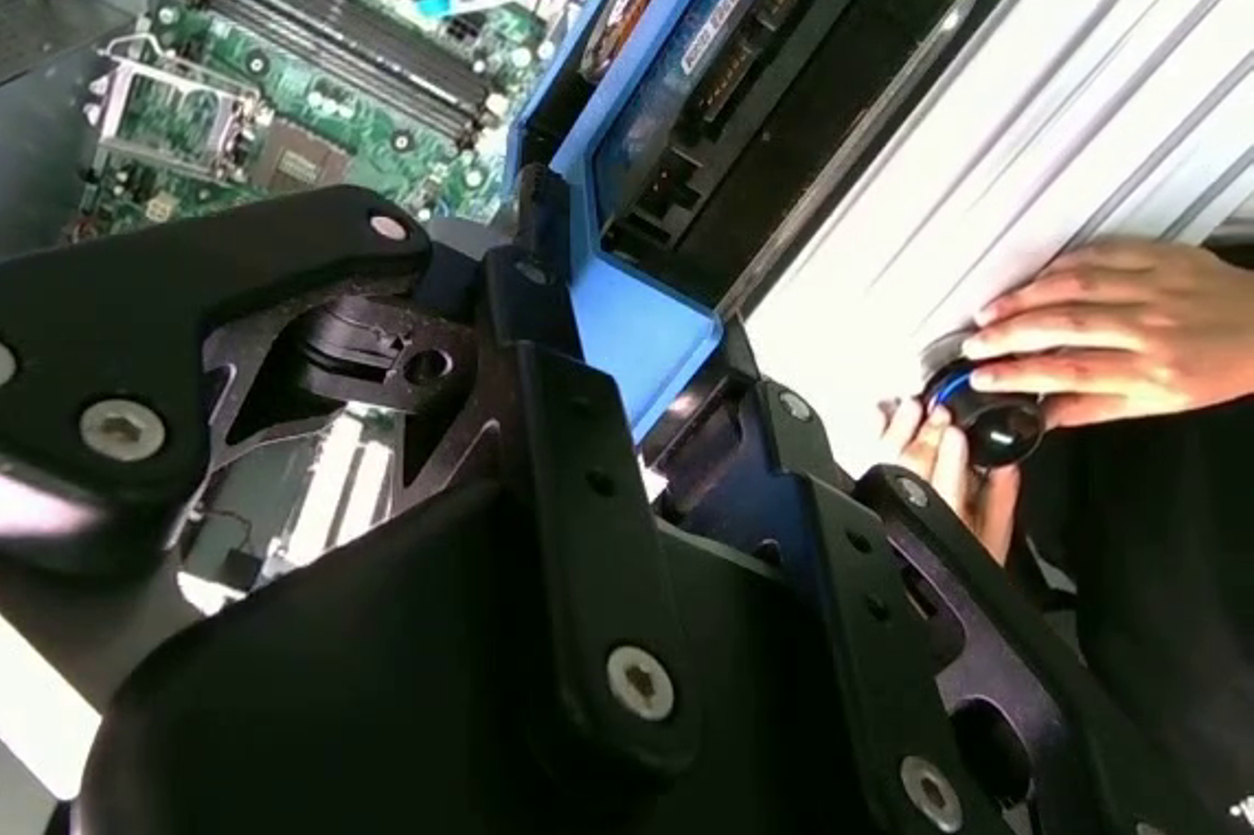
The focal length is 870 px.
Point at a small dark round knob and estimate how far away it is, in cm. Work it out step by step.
Pixel: (1002, 421)
Endpoints: (950, 365), (1024, 455)
Apparent size = √((1024 − 950)² + (455 − 365)²) = 117 px
Physical size ≈ 6.1 cm
Distance from the camera = focal length × physical size / apparent size = 870 × 6.1 / 117 = 45.4 cm
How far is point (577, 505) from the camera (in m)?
0.079
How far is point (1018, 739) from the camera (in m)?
0.094
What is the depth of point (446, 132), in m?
0.416
